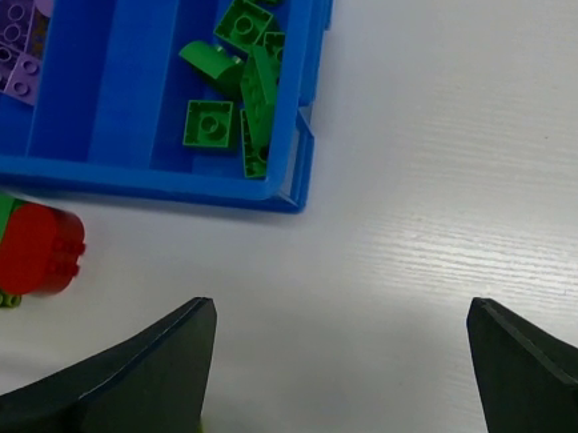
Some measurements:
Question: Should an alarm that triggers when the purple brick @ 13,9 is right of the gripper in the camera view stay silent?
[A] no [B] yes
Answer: [B] yes

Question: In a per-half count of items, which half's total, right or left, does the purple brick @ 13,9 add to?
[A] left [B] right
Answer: [A] left

